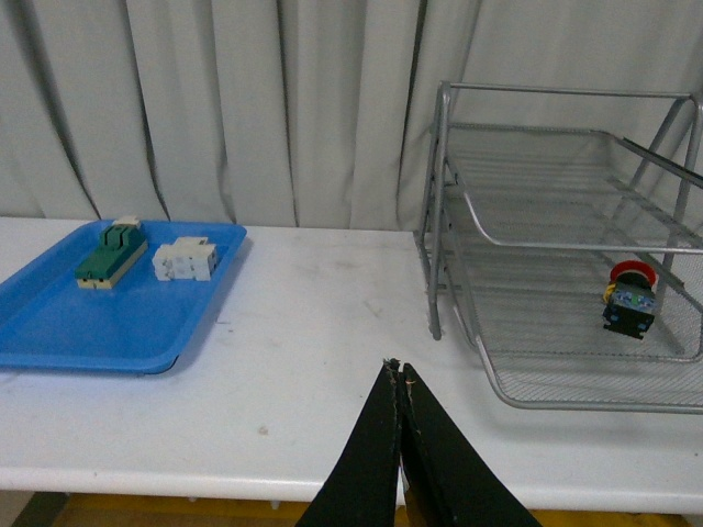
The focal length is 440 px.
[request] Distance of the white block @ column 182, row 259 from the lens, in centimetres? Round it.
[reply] 61 cm
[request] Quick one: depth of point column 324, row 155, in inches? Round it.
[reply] 26 in
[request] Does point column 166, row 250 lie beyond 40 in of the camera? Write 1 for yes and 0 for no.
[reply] 0
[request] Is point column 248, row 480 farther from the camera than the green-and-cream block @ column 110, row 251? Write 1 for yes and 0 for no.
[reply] 0
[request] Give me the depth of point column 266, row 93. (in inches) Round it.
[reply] 24 in
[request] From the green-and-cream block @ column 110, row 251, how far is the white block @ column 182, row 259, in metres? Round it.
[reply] 0.12 m
